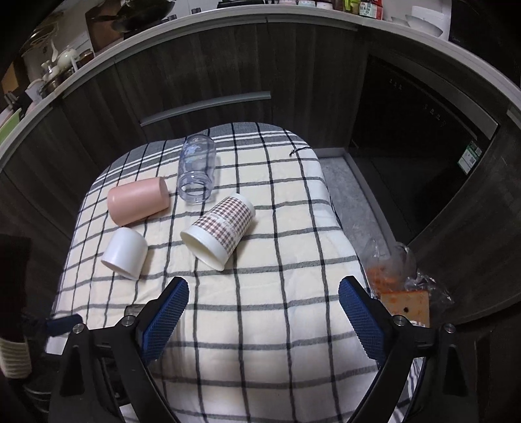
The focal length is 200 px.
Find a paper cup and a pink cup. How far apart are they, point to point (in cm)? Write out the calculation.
Paper cup: at (212, 238), depth ≈ 22.8 cm
Pink cup: at (133, 201), depth ≈ 28.2 cm
Offset in the image plane ≈ 16.7 cm
Depth offset = 28.2 - 22.8 = 5.4 cm
Total distance = √(offset in the image plane² + depth offset²) = √(16.7² + 5.4²) = 17.6 cm
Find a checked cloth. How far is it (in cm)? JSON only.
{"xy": [263, 344], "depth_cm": 21.5}
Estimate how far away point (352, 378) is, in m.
0.176
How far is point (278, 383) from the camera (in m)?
0.185
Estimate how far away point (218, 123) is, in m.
0.785
